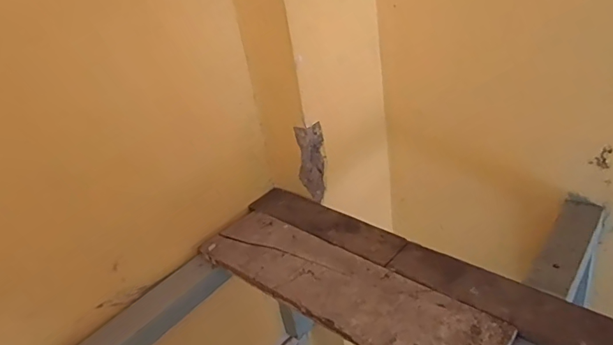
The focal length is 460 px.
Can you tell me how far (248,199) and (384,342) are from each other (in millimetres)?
402

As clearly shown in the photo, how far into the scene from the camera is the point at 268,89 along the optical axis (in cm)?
80.8

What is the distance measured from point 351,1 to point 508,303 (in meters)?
0.55

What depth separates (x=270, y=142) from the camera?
0.85 metres

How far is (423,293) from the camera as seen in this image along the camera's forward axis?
1.965 feet

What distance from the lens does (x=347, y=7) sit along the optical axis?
2.605 ft

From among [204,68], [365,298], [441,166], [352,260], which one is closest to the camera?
[365,298]

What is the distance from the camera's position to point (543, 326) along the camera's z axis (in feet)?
1.70

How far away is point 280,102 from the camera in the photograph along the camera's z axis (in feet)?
2.69

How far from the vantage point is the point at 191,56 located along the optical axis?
754mm

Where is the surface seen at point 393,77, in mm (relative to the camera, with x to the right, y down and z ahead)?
(171, -185, 874)

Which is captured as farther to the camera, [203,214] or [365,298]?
[203,214]

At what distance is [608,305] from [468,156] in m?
0.37

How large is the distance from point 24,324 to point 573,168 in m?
0.83

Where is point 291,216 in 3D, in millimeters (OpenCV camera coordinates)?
(-24, 76, 812)

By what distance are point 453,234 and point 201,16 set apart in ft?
2.00

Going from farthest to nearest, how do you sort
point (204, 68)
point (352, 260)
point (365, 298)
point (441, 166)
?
point (441, 166) > point (204, 68) > point (352, 260) > point (365, 298)

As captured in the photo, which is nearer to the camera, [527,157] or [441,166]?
[527,157]

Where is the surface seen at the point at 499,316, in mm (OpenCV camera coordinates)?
(242, 180, 546)

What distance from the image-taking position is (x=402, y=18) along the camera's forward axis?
818 millimetres

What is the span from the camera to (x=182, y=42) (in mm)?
741

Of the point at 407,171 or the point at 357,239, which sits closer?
the point at 357,239

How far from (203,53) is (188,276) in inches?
13.89
